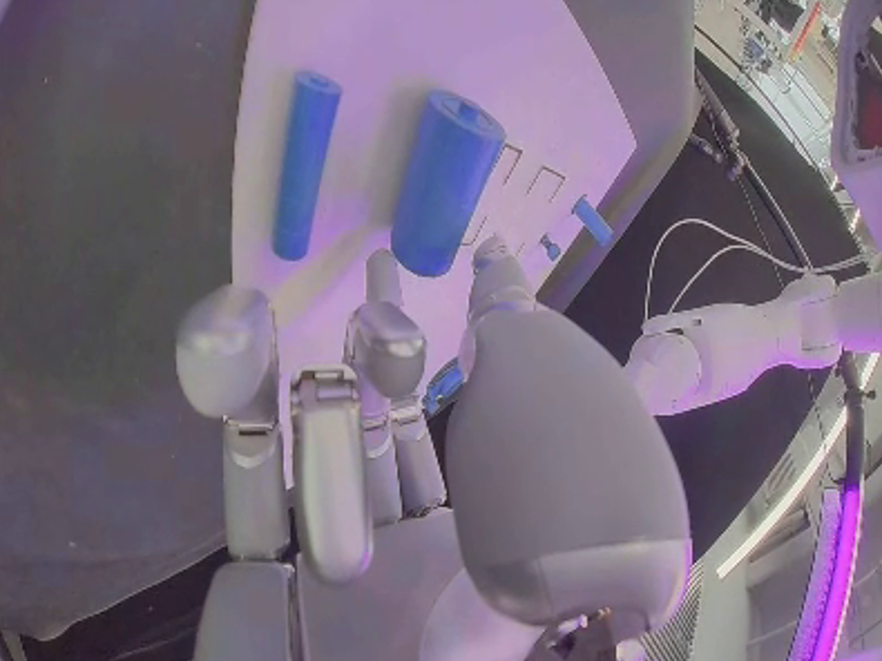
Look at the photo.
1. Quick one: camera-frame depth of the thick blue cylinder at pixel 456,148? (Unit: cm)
10 centimetres
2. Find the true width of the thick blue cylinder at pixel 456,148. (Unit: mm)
29 millimetres
